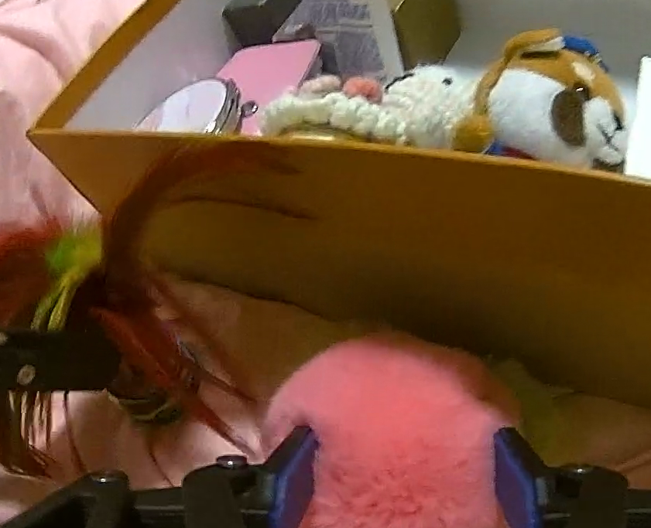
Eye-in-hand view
**Question:** Q: distance between the point at (x=403, y=261) and the point at (x=371, y=485)? I need it in centimetres.
**Answer:** 5.8

**Question:** I need to know if the fluffy round pink pom-pom @ (x=402, y=463) is closer than 7 cm to the camera. Return a boolean.
**Answer:** false

**Question:** At what distance from the camera does the point at (x=371, y=485) appear? I need it in centimetres.
**Answer:** 12.5

**Question:** How far is the point at (x=340, y=226) from where the picture was taken? I need it in centimetres.
**Answer:** 15.4

**Question:** When you look at this photo, can you tell me which of the two, the point at (x=4, y=8) or the point at (x=573, y=102), is positioned farther away from the camera that took it?
**Answer:** point at (x=4, y=8)

**Question:** distance camera the point at (x=406, y=260)
I need it in centimetres.
**Answer:** 15.0

**Question:** The fluffy round pink pom-pom @ (x=402, y=463) to the point at (x=101, y=427), how far? I need it in centimetres.
**Answer:** 15.6

**Question:** Need to know the nearer one: the point at (x=403, y=261) or the point at (x=101, y=427).
**Answer:** point at (x=403, y=261)

